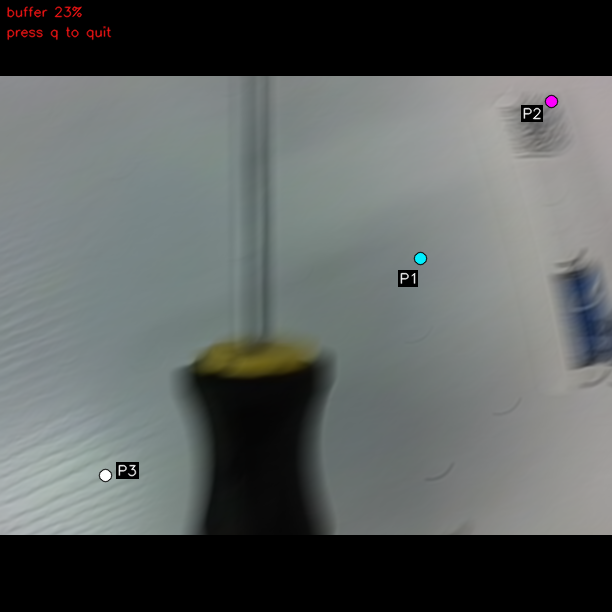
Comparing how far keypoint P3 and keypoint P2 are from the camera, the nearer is keypoint P3.
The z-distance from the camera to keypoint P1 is 25.5 cm.
